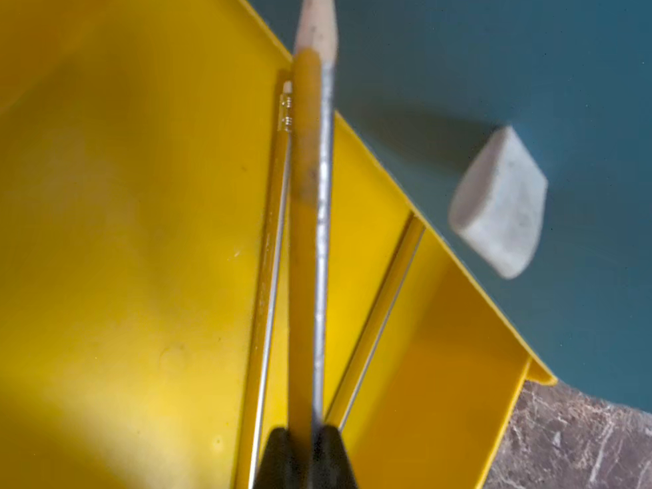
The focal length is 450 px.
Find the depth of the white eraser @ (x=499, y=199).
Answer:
0.079 meters
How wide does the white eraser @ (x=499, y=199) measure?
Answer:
0.017 meters
